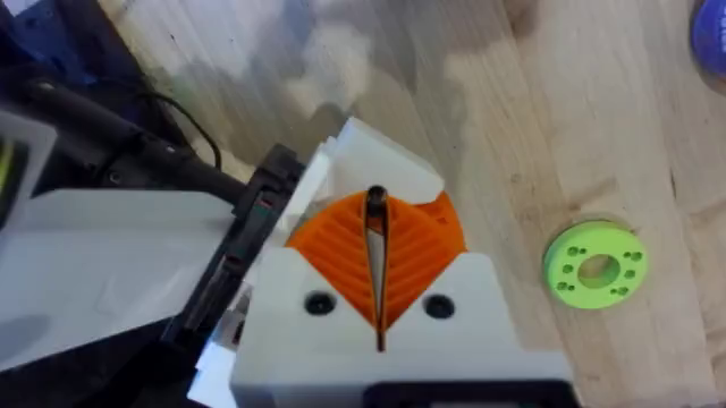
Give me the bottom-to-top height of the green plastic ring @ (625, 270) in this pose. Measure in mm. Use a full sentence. In this pose, the height of the green plastic ring @ (625, 270) is 21 millimeters.
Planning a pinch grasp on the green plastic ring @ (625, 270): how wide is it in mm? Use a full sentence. The green plastic ring @ (625, 270) is roughly 92 millimeters across.
